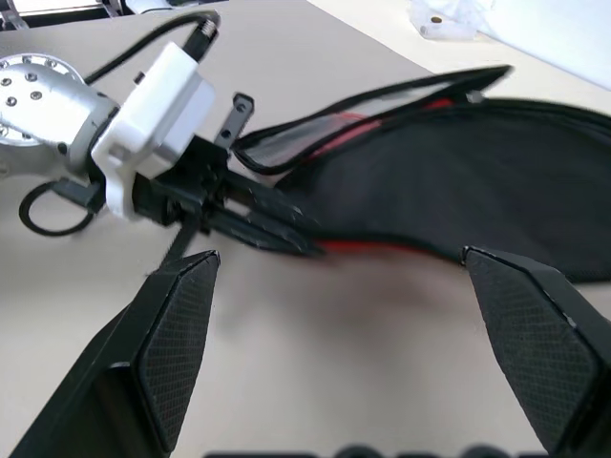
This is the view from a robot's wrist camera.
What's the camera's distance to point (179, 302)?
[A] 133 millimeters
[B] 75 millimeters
B

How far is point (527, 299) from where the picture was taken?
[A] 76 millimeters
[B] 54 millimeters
A

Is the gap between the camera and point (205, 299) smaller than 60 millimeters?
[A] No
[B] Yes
A

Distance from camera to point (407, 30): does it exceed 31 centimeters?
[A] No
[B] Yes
B

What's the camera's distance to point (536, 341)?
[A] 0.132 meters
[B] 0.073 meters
B

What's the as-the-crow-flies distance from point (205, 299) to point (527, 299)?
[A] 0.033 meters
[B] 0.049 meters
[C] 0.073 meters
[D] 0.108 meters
C

